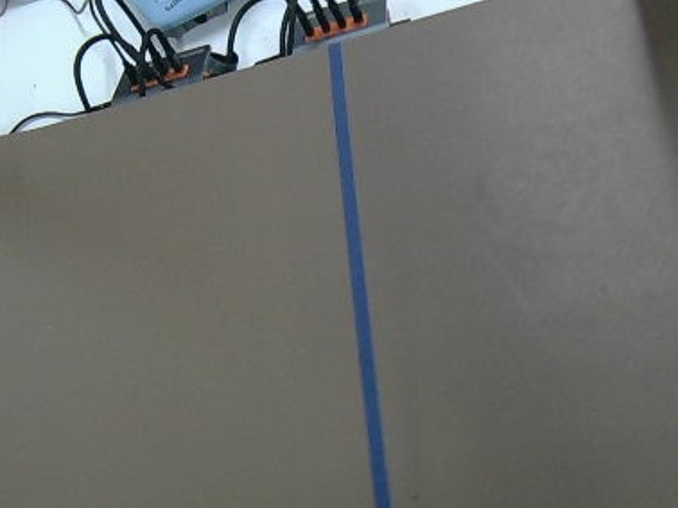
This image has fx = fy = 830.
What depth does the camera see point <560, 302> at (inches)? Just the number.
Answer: 20.0
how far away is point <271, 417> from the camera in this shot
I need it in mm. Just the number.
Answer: 542
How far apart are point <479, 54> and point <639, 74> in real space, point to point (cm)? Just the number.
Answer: 11.0
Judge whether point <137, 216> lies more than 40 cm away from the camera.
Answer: yes
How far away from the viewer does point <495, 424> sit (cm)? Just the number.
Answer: 49.3
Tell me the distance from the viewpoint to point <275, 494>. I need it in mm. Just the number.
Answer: 522
